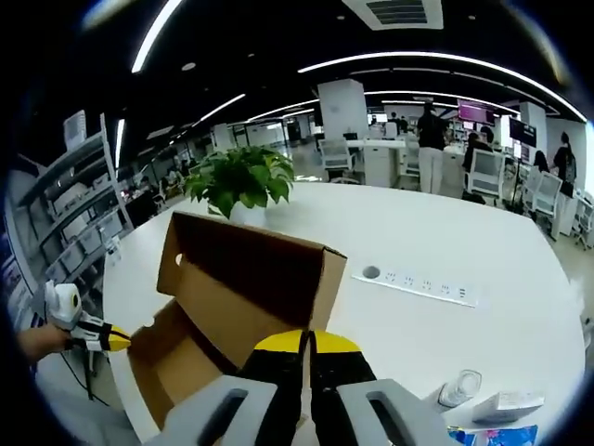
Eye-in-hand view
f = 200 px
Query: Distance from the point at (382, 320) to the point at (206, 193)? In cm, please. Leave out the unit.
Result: 57.8
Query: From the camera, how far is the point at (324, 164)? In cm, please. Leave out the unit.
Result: 310.2
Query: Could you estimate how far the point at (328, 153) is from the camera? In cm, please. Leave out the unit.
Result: 300.1
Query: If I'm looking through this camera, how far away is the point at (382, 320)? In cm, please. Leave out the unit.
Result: 30.8
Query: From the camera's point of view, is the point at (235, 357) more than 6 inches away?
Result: Yes
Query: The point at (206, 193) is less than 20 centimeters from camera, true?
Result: No
